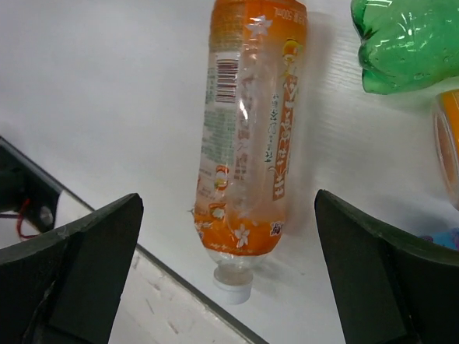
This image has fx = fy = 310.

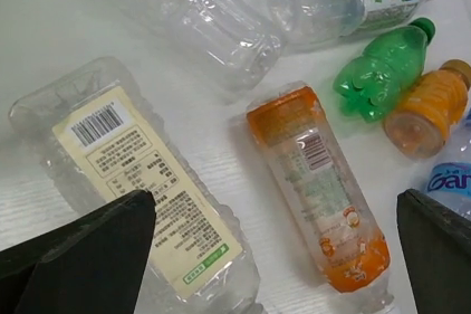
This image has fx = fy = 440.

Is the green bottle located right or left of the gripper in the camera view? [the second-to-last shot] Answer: Right
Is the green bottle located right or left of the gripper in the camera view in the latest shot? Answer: Right
